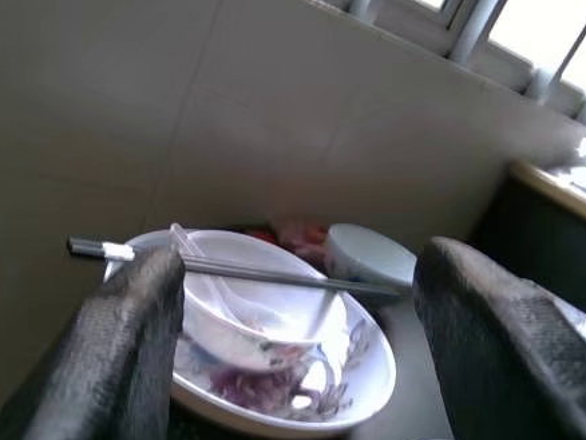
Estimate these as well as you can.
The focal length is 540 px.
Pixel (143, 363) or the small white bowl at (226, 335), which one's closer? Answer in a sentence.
For the small white bowl at (226, 335) versus pixel (143, 363), closer to the camera is pixel (143, 363).
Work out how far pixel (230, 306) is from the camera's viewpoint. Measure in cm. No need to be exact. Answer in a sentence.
Pixel (230, 306) has a depth from the camera of 37 centimeters.
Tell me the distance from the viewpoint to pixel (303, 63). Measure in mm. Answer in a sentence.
The distance between the lens and pixel (303, 63) is 532 millimeters.
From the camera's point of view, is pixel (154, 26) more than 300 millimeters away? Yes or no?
Yes
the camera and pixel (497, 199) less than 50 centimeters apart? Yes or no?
No
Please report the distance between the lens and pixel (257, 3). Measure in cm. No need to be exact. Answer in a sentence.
The z-distance from the camera to pixel (257, 3) is 48 centimeters.
